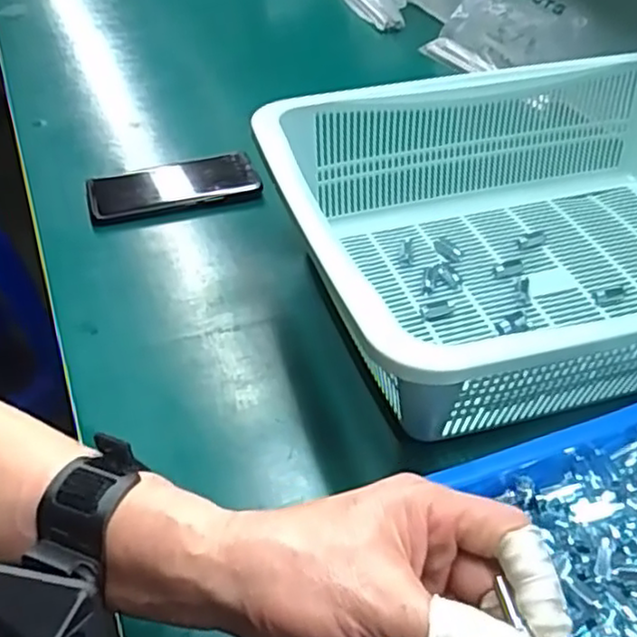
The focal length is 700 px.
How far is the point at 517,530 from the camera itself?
0.279m

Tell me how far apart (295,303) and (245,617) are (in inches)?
12.49

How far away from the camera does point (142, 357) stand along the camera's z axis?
1.721ft

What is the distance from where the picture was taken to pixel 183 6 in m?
1.287

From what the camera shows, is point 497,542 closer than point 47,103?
Yes

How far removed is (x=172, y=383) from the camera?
0.504 m

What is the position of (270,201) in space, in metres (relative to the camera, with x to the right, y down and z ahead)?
(-0.048, -0.116, 0.690)

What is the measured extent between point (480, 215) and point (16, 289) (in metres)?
0.802

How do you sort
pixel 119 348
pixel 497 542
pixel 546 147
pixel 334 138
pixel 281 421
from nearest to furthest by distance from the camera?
pixel 497 542, pixel 281 421, pixel 119 348, pixel 334 138, pixel 546 147

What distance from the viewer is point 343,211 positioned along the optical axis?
2.084 ft

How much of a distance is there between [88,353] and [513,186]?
0.421m

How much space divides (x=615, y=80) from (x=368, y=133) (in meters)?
0.243

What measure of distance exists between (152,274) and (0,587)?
0.348 m

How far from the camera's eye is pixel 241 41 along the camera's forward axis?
1313 millimetres

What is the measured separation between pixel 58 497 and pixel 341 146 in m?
0.398

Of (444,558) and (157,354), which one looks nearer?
(444,558)

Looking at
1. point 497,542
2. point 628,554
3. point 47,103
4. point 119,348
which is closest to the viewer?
point 497,542

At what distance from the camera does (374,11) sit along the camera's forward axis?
40.08 inches

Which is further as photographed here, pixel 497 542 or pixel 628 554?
pixel 628 554

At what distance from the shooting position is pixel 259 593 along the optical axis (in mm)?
269

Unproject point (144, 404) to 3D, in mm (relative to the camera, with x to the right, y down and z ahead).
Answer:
(-123, 61, 489)

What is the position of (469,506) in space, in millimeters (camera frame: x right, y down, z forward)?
(62, 77, 286)

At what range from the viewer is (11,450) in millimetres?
321
